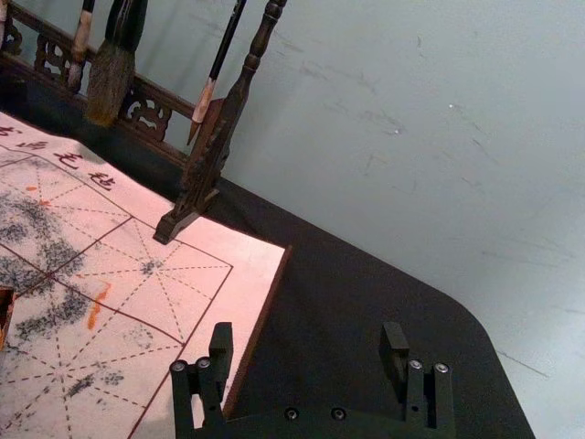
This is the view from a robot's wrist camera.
Q1. I want to know how far the spot at pixel <429, 91> is from the camera. Use a full sentence.
A1. The distance from the camera to the spot at pixel <429, 91> comes out to 39.0 centimetres.

Q2. Is the spot at pixel <203, 71> more remote from the camera than the spot at pixel <404, 353>?
A2. Yes.

Q3. What's the depth of the spot at pixel <358, 30> in this frame? Use a full sentence.
A3. Measured from the camera, the spot at pixel <358, 30> is 37.9 centimetres away.

Q4. camera to the spot at pixel <60, 51> distance pls
Use a full sentence.
A4. From where the picture was taken, the spot at pixel <60, 51> is about 33.2 centimetres away.

Q5. Is the spot at pixel <317, 193> less than 89 centimetres from the camera?
A5. Yes.

Q6. Quick one: depth of the spot at pixel <544, 183>? Use a full sentence.
A6. The z-distance from the camera to the spot at pixel <544, 183> is 40.9 centimetres.

Q7. What is the Euclidean distance between the spot at pixel <544, 183> and the spot at pixel <317, 193>? Use a full sentence.
A7. From the spot at pixel <544, 183> to the spot at pixel <317, 193> it is 26.2 centimetres.

